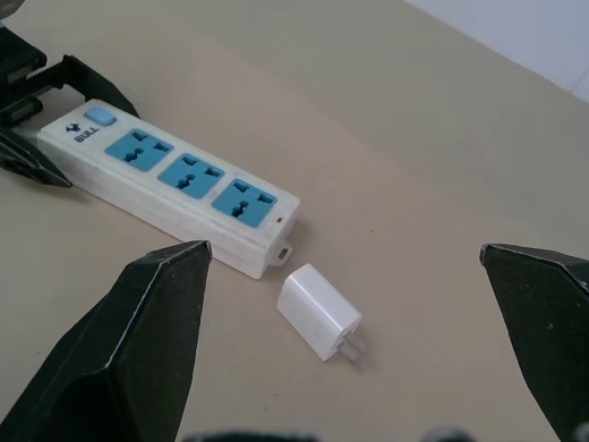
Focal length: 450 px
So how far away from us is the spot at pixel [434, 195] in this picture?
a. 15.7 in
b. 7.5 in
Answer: a
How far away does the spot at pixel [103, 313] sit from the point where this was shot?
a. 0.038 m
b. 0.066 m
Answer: b
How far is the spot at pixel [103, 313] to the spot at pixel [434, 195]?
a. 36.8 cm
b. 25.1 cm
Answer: a
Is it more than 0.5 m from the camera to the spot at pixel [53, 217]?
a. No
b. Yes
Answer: a
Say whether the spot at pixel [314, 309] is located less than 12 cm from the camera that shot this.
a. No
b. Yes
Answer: a
